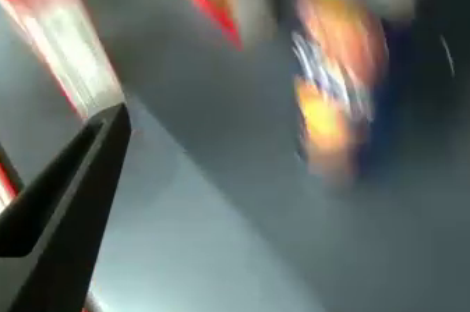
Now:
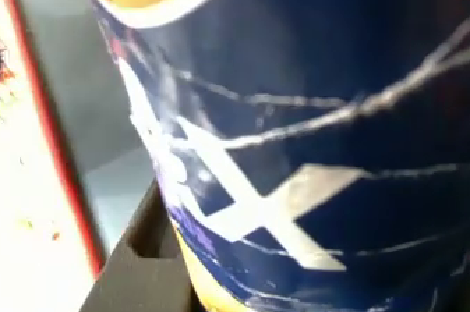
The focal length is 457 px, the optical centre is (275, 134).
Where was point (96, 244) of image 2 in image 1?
hidden
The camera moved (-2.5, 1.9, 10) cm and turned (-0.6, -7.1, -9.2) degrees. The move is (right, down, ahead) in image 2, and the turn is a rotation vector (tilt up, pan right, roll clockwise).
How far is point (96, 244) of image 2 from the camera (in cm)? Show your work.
Same point in image 1: hidden, so can't triangulate
Depth: about 25.6 cm
